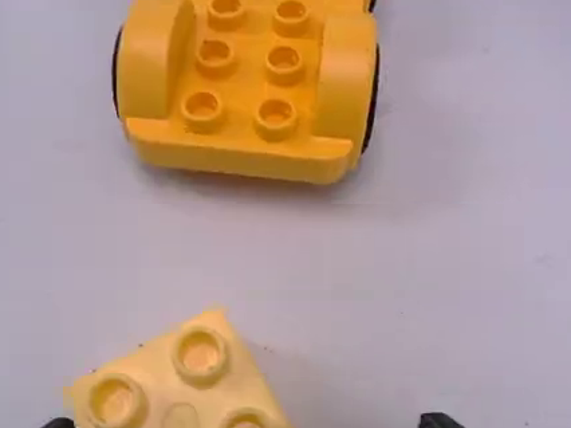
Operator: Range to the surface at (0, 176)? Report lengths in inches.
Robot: 5.3 inches or so.
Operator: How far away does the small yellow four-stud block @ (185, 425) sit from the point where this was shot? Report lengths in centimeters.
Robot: Around 8.6 centimeters.
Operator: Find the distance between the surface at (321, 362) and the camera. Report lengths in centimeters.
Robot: Close to 11.3 centimeters.
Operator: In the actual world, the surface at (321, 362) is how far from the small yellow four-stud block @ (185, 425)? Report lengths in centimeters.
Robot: 3.7 centimeters or so.
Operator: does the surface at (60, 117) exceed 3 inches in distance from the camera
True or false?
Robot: True
